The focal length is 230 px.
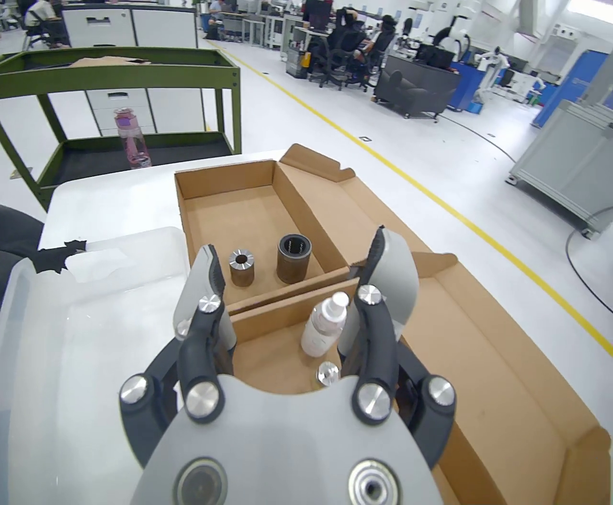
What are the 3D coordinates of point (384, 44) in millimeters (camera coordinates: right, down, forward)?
(1347, -3111, 3357)

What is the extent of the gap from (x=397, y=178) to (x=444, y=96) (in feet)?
8.291

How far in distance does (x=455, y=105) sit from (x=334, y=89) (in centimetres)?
230.0

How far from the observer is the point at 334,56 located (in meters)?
3.585

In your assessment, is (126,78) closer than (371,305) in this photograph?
No

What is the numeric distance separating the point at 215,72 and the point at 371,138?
2.244 metres

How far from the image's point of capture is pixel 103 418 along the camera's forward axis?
24.4 cm

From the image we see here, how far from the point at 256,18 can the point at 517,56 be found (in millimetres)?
6556

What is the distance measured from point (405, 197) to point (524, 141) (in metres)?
3.984

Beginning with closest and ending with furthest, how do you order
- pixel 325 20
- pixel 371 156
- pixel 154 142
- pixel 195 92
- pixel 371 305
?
pixel 371 305 → pixel 154 142 → pixel 195 92 → pixel 371 156 → pixel 325 20

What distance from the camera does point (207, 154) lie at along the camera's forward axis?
3.245ft

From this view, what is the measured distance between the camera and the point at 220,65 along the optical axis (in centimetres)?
82.3

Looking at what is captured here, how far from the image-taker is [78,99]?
232.1cm

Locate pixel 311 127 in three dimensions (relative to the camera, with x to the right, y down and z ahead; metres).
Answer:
(0.132, -1.250, 2.439)

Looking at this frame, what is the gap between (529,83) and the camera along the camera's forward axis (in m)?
5.211

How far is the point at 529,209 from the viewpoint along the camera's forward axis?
1.972 m

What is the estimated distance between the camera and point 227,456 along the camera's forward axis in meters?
0.048

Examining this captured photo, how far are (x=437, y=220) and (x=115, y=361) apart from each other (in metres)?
1.830

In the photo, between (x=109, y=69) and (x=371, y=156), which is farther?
(x=371, y=156)

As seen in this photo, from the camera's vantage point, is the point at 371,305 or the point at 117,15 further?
the point at 117,15

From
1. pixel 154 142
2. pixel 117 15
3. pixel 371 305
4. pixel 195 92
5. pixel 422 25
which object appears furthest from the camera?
pixel 422 25

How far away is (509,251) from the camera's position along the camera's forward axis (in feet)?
4.880

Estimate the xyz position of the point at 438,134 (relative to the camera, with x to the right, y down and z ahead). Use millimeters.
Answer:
(1916, -1506, 3017)
